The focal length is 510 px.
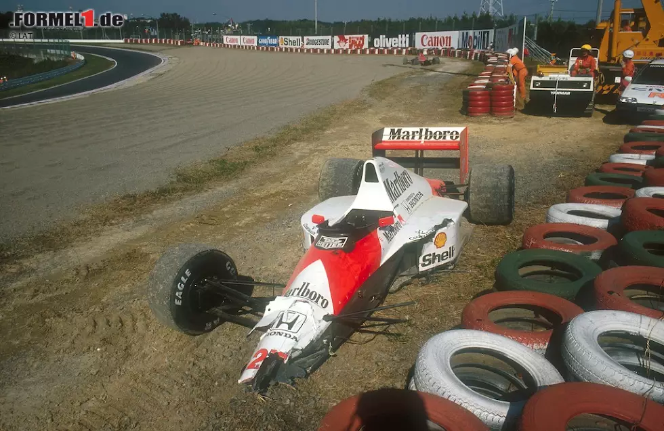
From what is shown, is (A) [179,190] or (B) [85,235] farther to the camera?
(A) [179,190]

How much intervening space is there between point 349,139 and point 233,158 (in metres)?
3.60

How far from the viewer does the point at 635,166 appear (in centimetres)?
895

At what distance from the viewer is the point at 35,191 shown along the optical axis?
10.6m

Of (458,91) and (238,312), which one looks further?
(458,91)

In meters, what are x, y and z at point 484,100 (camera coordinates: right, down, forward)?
(5.01, -3.78, 16.89)

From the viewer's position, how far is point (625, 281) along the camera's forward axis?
14.8 ft

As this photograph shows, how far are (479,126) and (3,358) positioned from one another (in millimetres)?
13783

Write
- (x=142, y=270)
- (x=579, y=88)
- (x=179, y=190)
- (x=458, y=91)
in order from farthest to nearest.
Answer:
(x=458, y=91), (x=579, y=88), (x=179, y=190), (x=142, y=270)

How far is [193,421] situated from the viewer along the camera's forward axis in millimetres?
4082

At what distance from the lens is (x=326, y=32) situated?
209ft

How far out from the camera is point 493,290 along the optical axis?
569 cm

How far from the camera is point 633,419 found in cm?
287

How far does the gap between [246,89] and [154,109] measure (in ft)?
22.5

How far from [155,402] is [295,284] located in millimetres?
1533

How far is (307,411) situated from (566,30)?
42.3 meters

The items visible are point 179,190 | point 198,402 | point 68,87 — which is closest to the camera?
point 198,402

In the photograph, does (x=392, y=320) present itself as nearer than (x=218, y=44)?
Yes

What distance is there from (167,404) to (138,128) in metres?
14.3

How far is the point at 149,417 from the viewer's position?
4.17m

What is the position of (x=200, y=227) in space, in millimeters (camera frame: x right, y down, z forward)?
(-2143, 187, 8367)

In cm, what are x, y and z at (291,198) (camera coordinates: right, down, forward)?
(-76, -32, 970)

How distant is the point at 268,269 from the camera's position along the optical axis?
263 inches
